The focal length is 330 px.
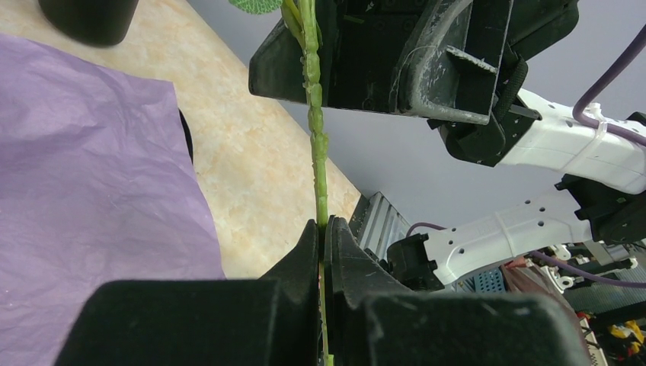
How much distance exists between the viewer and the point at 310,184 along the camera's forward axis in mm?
638

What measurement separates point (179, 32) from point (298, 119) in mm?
286

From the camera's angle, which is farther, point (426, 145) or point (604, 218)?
point (426, 145)

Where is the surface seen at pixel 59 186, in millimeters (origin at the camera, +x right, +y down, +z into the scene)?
(-255, 3, 308)

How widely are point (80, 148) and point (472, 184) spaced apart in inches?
28.17

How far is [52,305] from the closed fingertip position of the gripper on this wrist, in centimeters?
27.5

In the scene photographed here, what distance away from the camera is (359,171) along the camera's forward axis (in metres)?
0.819

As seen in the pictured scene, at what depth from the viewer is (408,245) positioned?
490 millimetres

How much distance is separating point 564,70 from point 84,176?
2.380 feet

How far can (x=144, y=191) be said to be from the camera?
36.9 centimetres

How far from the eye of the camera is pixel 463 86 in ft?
0.523

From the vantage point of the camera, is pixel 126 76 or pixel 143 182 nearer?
pixel 143 182

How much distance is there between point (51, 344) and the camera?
261 millimetres

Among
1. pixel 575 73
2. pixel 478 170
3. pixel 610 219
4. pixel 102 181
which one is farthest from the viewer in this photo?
pixel 478 170

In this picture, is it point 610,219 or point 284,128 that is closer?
point 610,219

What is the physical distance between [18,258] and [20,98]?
16.0 centimetres

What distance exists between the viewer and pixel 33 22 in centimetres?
40.2

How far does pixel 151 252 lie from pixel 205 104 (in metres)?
0.287

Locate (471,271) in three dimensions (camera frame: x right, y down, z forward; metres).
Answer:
(0.197, 0.122, 0.450)

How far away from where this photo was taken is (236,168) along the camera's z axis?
51.8cm

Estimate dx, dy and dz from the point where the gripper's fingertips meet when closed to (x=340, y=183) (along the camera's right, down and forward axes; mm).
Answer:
(27, -19, 570)

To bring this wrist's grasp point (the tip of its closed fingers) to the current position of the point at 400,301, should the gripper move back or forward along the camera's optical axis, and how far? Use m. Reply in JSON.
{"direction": "back", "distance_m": 0.117}

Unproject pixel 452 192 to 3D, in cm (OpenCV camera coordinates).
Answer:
(29.1, 2.2, 77.0)

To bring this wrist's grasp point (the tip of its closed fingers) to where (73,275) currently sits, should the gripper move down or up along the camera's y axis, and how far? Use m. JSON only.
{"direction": "down", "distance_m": 0.063}

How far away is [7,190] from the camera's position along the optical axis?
28.2 cm

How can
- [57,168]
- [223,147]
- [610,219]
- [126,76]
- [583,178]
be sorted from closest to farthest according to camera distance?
[57,168]
[610,219]
[583,178]
[126,76]
[223,147]

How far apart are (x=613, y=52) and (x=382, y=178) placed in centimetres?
48.0
